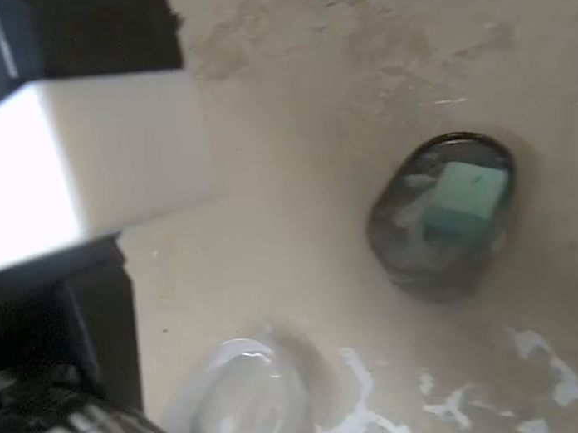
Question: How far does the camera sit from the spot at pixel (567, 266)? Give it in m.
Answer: 0.364 m.

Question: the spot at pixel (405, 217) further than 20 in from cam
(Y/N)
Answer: N.

